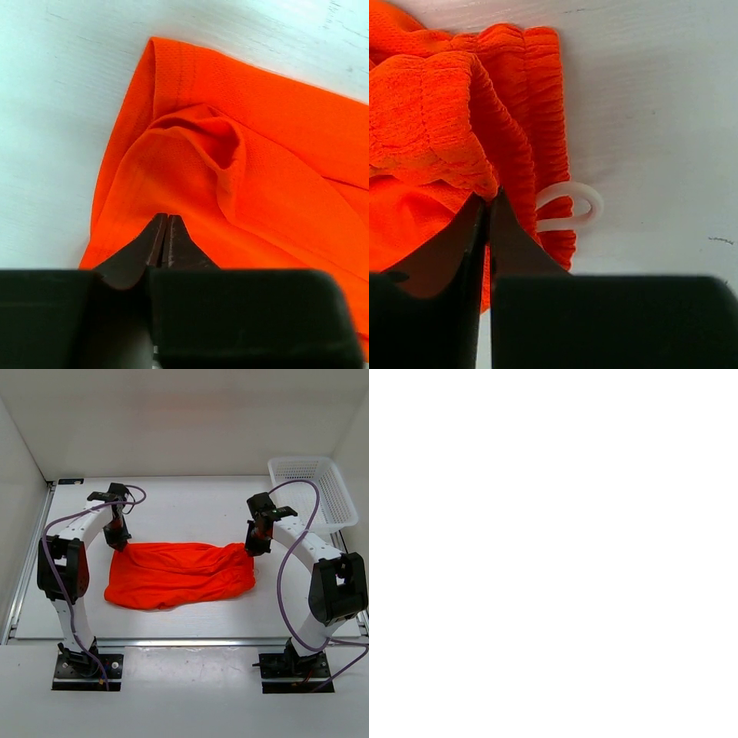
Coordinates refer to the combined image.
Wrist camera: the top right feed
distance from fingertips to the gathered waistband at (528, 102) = 2.2 in
